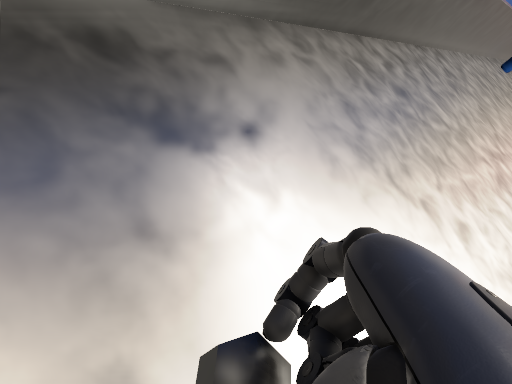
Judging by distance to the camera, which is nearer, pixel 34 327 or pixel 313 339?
pixel 313 339

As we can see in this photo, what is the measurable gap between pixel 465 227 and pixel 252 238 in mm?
457

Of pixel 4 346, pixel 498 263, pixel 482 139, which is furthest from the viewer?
pixel 482 139

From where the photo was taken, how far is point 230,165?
39.2cm

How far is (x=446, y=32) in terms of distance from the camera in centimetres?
126.3

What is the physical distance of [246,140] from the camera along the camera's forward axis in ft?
1.41

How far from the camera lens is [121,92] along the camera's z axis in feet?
1.19

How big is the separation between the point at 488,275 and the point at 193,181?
499 mm

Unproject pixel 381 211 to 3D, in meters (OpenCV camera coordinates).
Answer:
(0.167, 0.026, 0.515)

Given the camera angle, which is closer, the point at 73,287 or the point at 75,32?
the point at 73,287

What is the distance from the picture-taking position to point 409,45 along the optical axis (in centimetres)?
114.7

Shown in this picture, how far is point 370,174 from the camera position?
555mm

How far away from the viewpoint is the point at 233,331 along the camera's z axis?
0.29m

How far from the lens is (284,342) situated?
311 mm

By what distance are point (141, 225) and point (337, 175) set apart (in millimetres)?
286

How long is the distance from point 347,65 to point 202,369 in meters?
0.69

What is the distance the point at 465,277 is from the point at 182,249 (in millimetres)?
229

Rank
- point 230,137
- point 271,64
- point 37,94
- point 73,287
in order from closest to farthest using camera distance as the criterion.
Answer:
1. point 73,287
2. point 37,94
3. point 230,137
4. point 271,64

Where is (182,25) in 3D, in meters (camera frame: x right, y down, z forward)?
(-0.092, -0.209, 0.487)

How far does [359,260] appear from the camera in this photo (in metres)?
0.12

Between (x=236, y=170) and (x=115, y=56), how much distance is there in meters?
0.16

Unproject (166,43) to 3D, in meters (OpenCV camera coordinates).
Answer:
(-0.103, -0.171, 0.446)

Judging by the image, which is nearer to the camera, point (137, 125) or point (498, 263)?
point (137, 125)
